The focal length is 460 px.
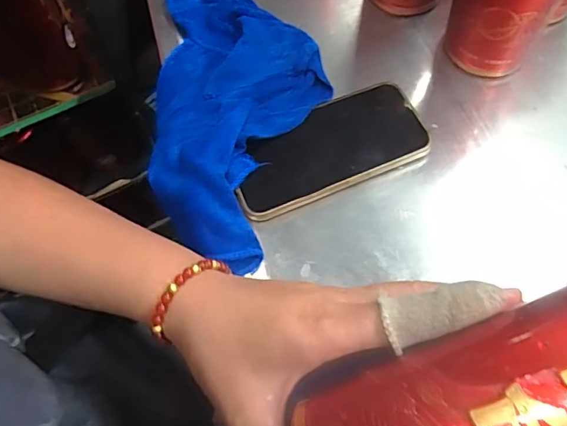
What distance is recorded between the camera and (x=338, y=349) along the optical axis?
0.724ft

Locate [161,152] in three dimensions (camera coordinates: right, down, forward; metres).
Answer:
(-0.091, -0.047, 0.362)

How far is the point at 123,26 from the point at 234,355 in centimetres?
86.9

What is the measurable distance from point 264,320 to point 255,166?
158 mm

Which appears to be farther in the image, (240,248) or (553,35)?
(553,35)

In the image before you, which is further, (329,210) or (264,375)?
(329,210)

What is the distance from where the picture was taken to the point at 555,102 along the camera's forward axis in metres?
0.378

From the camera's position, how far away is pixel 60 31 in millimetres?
571

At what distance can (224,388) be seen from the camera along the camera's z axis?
231 millimetres

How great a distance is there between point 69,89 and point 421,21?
449 mm

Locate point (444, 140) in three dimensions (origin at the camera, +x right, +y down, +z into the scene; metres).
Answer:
(0.133, -0.059, 0.368)

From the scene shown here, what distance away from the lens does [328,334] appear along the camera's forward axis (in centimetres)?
22.1

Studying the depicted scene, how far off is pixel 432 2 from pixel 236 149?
243mm

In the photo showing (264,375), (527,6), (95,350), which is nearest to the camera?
(264,375)

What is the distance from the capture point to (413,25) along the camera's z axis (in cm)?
42.9

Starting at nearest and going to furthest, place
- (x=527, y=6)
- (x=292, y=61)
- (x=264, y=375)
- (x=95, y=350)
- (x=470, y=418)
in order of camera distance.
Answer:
(x=470, y=418)
(x=264, y=375)
(x=527, y=6)
(x=95, y=350)
(x=292, y=61)

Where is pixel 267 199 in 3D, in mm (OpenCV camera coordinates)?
(-11, -11, 348)

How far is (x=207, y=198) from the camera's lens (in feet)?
1.136

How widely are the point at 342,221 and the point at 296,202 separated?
0.038m

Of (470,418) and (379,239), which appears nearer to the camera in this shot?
(470,418)

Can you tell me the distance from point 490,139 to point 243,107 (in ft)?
0.672

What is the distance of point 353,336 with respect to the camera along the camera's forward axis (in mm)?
219

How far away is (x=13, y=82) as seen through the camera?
62.6cm
